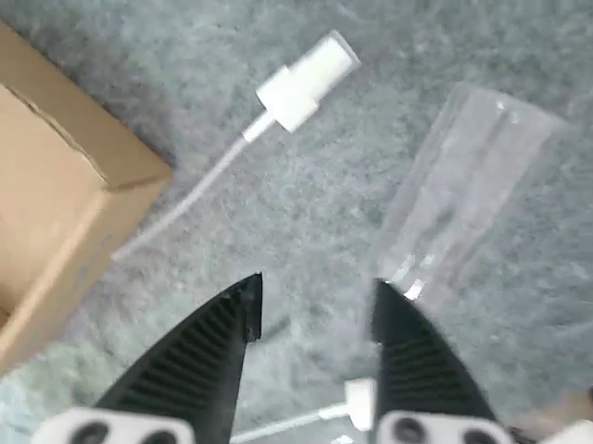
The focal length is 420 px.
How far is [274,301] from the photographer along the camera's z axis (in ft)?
0.742

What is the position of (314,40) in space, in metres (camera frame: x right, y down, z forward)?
(0.004, -0.081, 0.186)

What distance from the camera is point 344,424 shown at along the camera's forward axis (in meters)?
0.235

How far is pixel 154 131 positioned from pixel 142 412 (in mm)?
165

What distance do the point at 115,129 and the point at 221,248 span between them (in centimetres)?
7.8

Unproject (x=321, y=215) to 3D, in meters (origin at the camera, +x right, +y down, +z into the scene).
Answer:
(0.008, -0.003, 0.208)

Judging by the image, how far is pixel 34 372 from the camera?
280 mm

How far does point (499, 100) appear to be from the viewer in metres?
0.176

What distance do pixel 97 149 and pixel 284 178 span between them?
0.084m

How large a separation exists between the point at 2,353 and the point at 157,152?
12.1cm

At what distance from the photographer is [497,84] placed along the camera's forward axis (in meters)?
0.175

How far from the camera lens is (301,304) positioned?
22.3cm

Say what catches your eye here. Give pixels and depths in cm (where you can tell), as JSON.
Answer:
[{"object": "carpet", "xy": [305, 214], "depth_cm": 21.0}, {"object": "clear bottle", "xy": [463, 184]}]

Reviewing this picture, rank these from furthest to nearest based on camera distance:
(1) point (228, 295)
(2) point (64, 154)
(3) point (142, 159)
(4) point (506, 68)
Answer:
(2) point (64, 154) > (3) point (142, 159) > (4) point (506, 68) > (1) point (228, 295)

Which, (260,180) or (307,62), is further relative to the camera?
(260,180)

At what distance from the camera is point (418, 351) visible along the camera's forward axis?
0.322ft

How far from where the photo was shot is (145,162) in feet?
0.653

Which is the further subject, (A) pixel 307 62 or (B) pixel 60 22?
(B) pixel 60 22
